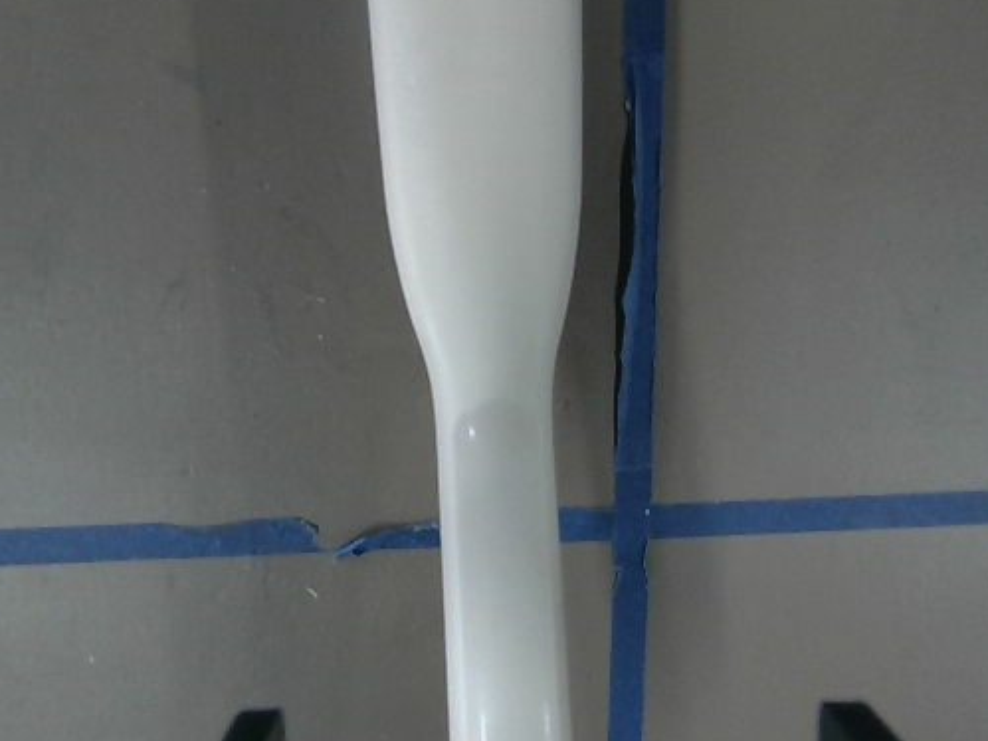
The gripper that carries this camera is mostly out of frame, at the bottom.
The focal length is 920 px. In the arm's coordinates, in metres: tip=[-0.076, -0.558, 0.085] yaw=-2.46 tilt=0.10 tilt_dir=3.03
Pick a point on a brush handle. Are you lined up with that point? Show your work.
Brush handle: pixel (472, 0)
Going straight down, the gripper lands at: (538, 700)
Error right in the picture ≈ -0.009 m
Error up in the picture ≈ 0.127 m
Picture right, in the arm's axes = (cos(yaw), sin(yaw)) = (cos(-2.46), sin(-2.46)) = (-0.777, -0.630)
Picture up, in the arm's axes = (-sin(yaw), cos(yaw)) = (0.630, -0.777)
Move = error right * picture right + error up * picture up = -0.009 * (-0.777, -0.630) + 0.127 * (0.630, -0.777) = (0.087, -0.093) m
Goal = tip + move = (-0.076, -0.558) + (0.087, -0.093) = (0.011, -0.651) m
Distance to move = sqrt(0.087^2 + (-0.093)^2) = 0.127 m
Lined up (within 0.02 m)? 0.127 >= 0.02, so no
